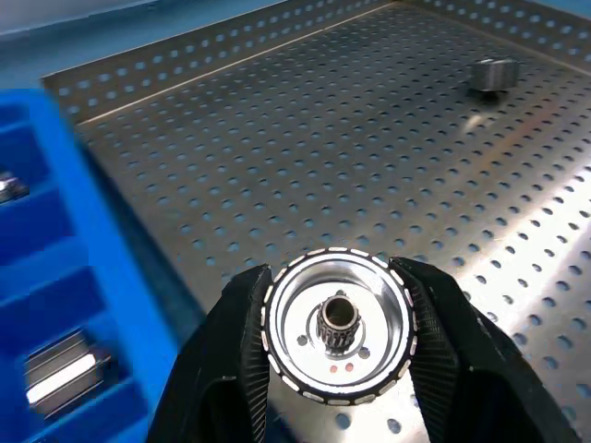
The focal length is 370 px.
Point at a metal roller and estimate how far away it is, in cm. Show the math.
Position in the image: (336, 336)
Endpoints: (339, 247), (339, 404)
Size in the image = 404 - 247 = 157 px
Actual size ~ 3.8 cm
Distance = focal length * actual size / size in the image = 370 * 3.8 / 157 = 9.0 cm
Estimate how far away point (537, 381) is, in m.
0.06
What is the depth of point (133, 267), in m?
0.14
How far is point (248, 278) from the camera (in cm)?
9.6
